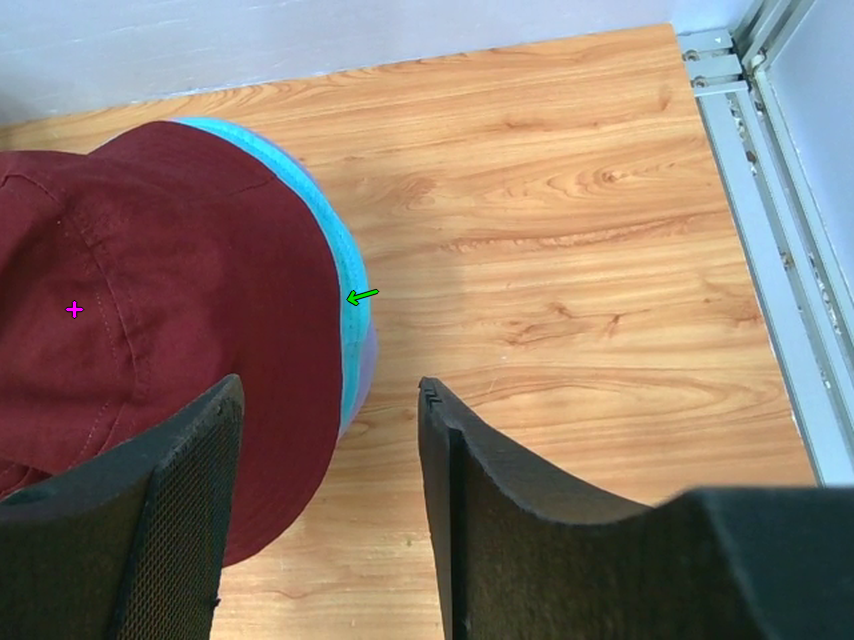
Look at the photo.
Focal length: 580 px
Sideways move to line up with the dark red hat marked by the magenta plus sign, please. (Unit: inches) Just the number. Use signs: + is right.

-4

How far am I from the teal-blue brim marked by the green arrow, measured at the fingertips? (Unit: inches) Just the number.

6

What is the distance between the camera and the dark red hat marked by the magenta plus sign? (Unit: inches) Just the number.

8

